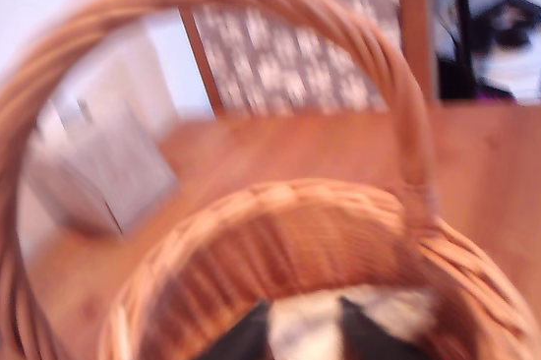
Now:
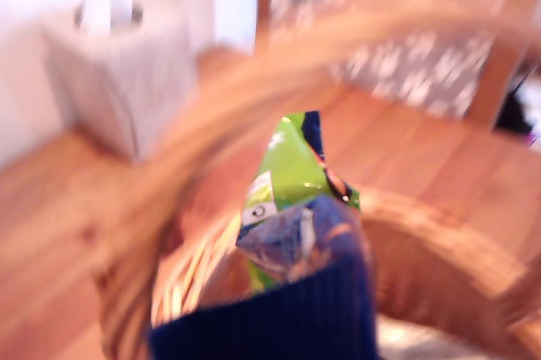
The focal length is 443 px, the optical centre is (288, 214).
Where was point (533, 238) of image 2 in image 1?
[490, 186]
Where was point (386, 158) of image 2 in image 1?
[341, 162]
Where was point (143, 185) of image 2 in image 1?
[129, 254]
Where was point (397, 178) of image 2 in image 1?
[354, 175]
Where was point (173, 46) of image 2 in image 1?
[122, 126]
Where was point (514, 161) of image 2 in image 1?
[460, 125]
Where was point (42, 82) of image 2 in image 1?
[28, 193]
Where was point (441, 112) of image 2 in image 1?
[384, 107]
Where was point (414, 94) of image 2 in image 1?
[357, 100]
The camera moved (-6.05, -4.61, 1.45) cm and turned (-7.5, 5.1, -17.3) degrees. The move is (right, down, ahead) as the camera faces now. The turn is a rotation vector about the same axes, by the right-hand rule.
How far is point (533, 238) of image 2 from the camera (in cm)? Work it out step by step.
In image 1: (490, 186)
Lens distortion: small
Corrected for the turn = (490, 186) rotated by (7.5, -5.1, 17.3) degrees = (454, 184)
Disparity in x = 454 - 533 = -79 px
Pixels from centre = 454 - 288 = 166 px
Depth = (focal length * move right - pixels from centre * move ahead) / disparity = (443 * (-6.05) - 166 * 1.45) / (-79) = (-2680.15 - 240.7) / (-79) = -2920.85 / (-79) = 37.0 cm
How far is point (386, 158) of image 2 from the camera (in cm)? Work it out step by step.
In image 1: (341, 162)
Lens distortion: small
Corrected for the turn = (341, 162) rotated by (7.5, -5.1, 17.3) degrees = (325, 116)
Disparity in x = 325 - 386 = -61 px
Pixels from centre = 325 - 288 = 37 px
Depth = (focal length * move right - pixels from centre * move ahead) / disparity = (443 * (-6.05) - 37 * 1.45) / (-61) = (-2680.15 - 53.65) / (-61) = -2733.8 / (-61) = 44.8 cm
